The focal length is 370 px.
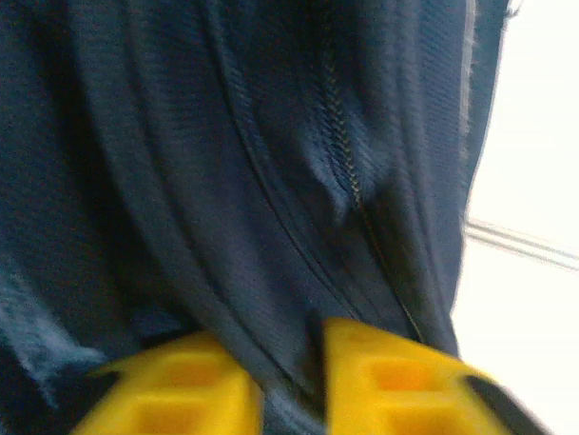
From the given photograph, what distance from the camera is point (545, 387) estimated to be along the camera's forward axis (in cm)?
57.8

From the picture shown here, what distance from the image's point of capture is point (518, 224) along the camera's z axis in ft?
2.18

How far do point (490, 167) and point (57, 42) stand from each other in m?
0.64

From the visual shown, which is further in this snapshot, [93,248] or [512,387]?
[512,387]

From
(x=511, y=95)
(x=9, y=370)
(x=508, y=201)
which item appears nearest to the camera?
(x=9, y=370)

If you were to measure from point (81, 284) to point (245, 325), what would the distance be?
0.102ft

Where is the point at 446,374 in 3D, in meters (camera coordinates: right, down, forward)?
(0.027, 0.027, 0.064)

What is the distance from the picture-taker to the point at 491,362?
0.61m

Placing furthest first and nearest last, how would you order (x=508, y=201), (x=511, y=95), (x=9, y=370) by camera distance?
1. (x=508, y=201)
2. (x=511, y=95)
3. (x=9, y=370)

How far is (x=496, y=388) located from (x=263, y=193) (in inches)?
2.13

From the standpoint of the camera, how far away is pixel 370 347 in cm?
7.4

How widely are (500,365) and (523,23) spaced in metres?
0.51

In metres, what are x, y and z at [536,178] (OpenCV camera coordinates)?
(0.375, -0.059, 0.561)

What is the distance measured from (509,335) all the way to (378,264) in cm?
67.5

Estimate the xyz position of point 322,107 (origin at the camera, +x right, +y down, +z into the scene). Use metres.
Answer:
(0.006, -0.021, 0.070)

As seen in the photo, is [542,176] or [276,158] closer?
[276,158]

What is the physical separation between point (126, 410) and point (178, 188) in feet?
0.12

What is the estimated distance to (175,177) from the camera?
6.4 centimetres

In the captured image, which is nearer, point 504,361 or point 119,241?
point 119,241

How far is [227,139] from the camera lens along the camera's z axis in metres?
0.07

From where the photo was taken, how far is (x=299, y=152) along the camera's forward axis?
0.07 m

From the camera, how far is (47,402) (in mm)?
68

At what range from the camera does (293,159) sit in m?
0.07
